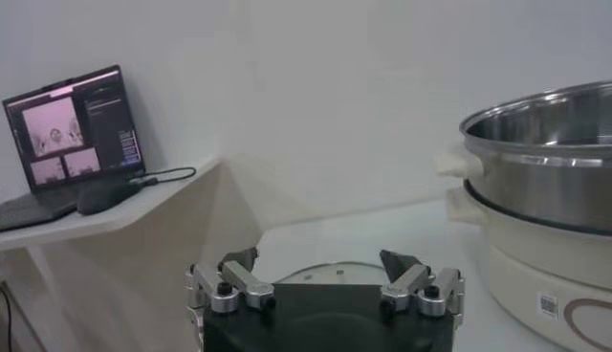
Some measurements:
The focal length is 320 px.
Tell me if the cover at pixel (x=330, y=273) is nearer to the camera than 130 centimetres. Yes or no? yes
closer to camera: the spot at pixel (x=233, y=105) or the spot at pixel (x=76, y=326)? the spot at pixel (x=233, y=105)
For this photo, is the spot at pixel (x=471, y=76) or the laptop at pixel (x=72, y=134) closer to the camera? the spot at pixel (x=471, y=76)
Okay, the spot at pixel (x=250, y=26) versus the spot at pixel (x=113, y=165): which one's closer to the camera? the spot at pixel (x=250, y=26)
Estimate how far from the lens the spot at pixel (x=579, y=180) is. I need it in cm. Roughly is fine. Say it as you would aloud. twenty-four centimetres
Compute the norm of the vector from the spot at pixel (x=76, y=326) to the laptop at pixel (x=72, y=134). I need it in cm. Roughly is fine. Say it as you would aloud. sixty-eight centimetres
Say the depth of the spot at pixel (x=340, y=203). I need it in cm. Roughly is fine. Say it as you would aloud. seventy-four centimetres
